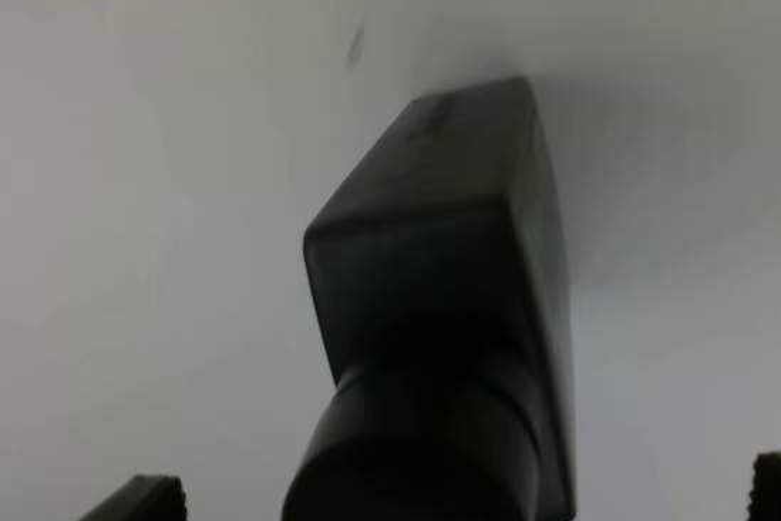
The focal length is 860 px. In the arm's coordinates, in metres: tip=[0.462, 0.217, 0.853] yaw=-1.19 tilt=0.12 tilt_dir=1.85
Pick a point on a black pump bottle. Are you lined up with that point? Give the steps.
Black pump bottle: pixel (440, 333)
Going straight down, the gripper lands at: (484, 478)
Gap right in the picture ≈ -0.008 m
Gap up in the picture ≈ 0.018 m
Picture right, in the arm's axes = (cos(yaw), sin(yaw)) = (cos(-1.19), sin(-1.19)) = (0.372, -0.928)
Picture up, in the arm's axes = (-sin(yaw), cos(yaw)) = (0.928, 0.372)
Move = gap right × picture right + gap up × picture up = -0.008 × (0.372, -0.928) + 0.018 × (0.928, 0.372) = (0.014, 0.014) m
Target = tip + move = (0.462, 0.217) + (0.014, 0.014) = (0.476, 0.231) m
Length of the move = √(0.014² + 0.014²) = 0.01980 m
Lined up (within 0.02 m)? 0.01980 < 0.02, so yes
